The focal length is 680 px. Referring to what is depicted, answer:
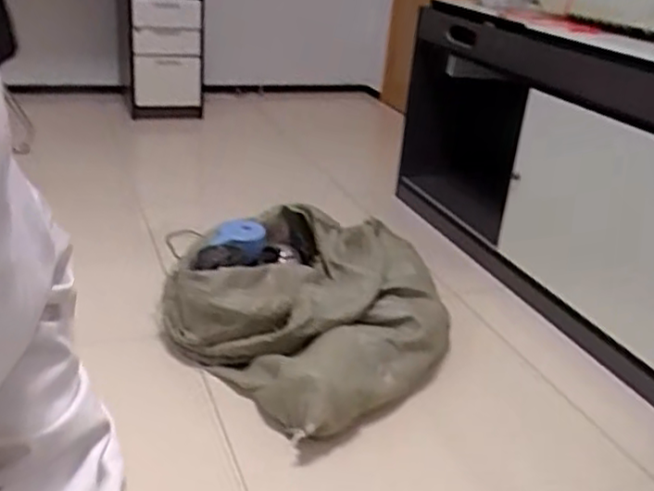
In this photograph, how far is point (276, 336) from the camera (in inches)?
56.14

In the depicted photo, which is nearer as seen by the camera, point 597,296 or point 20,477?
point 20,477

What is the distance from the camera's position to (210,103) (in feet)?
9.403

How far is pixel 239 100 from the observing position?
2.908 m

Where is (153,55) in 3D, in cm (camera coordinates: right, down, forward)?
(-67.6, -74.1, 264.2)

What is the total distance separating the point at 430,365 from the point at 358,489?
345mm

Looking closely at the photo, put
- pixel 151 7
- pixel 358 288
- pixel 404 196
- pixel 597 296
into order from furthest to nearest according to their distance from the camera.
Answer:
pixel 151 7, pixel 404 196, pixel 597 296, pixel 358 288

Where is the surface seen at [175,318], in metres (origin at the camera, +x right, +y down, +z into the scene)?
(-0.331, 0.159, 1.483)

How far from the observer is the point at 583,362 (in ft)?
5.364

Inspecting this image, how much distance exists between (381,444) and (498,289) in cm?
68.1

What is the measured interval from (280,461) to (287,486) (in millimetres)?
57

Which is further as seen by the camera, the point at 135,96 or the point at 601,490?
the point at 135,96

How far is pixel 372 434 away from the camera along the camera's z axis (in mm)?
1370

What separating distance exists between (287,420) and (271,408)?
0.177ft

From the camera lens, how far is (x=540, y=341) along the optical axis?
1.718 meters

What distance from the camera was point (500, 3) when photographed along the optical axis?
194.5 cm

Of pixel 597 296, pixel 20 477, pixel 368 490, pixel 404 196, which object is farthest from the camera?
pixel 404 196

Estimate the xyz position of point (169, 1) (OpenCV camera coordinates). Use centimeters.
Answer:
(-56.3, -86.9, 241.9)

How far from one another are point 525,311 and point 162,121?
152.0cm

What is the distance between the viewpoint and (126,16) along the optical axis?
8.617 feet

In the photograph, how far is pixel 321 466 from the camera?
1.279 meters

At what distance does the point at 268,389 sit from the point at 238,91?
1.809 meters

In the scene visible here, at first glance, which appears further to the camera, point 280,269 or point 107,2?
point 107,2
